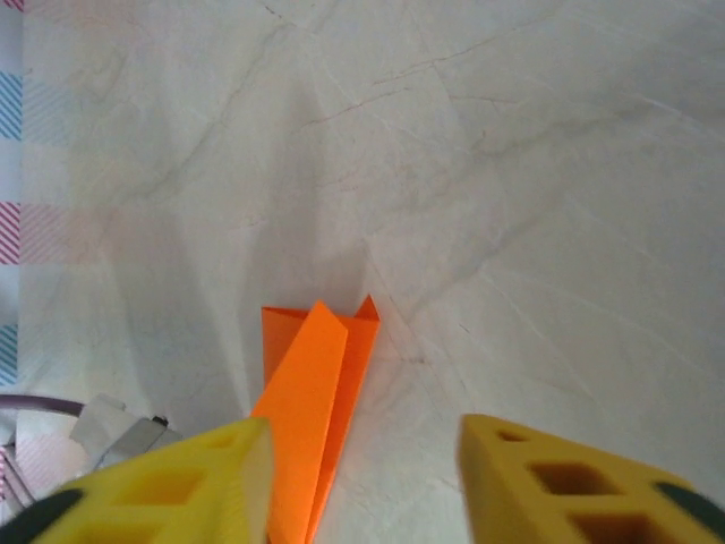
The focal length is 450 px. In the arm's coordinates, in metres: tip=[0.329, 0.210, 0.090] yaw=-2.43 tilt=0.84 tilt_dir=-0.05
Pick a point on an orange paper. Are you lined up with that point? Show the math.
Orange paper: pixel (318, 350)
Where the gripper would land if it went straight down: (506, 387)
Error right in the picture ≈ -0.067 m
Error up in the picture ≈ 0.011 m
Picture right, in the arm's axes = (cos(yaw), sin(yaw)) = (cos(-2.43), sin(-2.43)) = (-0.757, -0.653)
Picture up, in the arm's axes = (-sin(yaw), cos(yaw)) = (0.653, -0.757)
Move = error right * picture right + error up * picture up = -0.067 * (-0.757, -0.653) + 0.011 * (0.653, -0.757) = (0.058, 0.035) m
Target = tip + move = (0.329, 0.210) + (0.058, 0.035) = (0.387, 0.245) m
Distance to move = sqrt(0.058^2 + 0.035^2) = 0.068 m
Lined up (within 0.02 m)? 0.068 >= 0.02, so no
